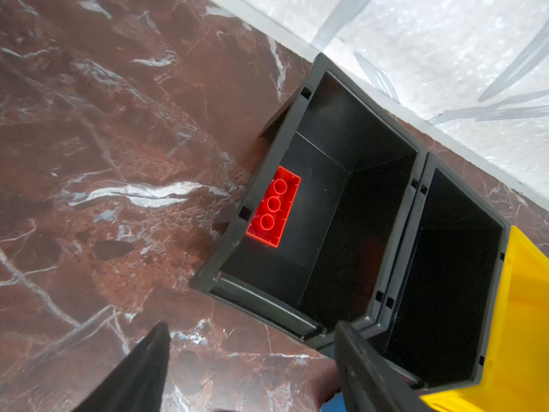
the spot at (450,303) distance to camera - 239 mm
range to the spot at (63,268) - 156 mm
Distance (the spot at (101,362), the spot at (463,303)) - 310 mm
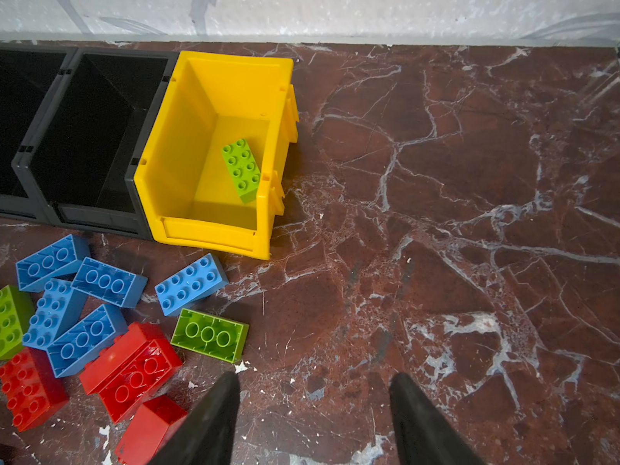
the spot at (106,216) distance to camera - 269 mm
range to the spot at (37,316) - 267 mm
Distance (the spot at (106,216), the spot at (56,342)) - 125 mm
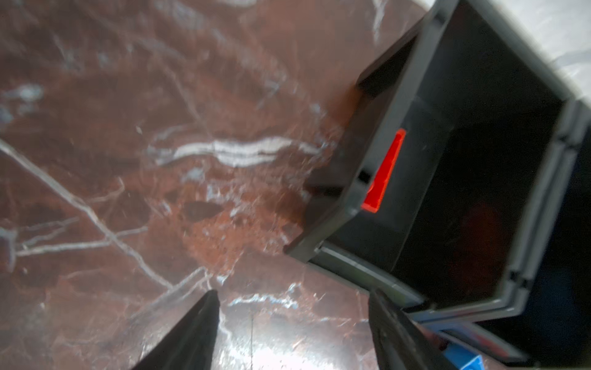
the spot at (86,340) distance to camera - 137 mm
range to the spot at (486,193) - 149 mm
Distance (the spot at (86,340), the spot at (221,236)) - 104 mm
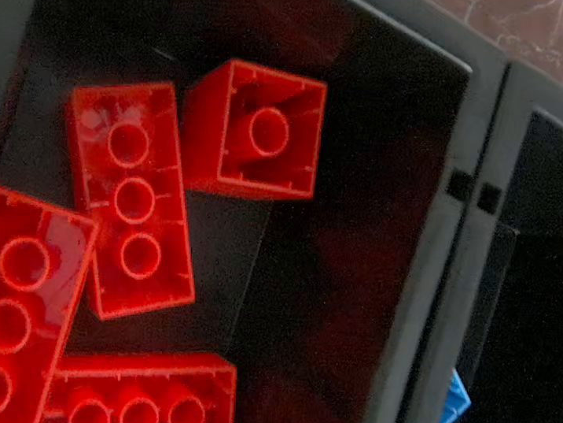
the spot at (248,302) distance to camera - 198 mm
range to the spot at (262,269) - 198 mm
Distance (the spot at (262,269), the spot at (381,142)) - 61 mm
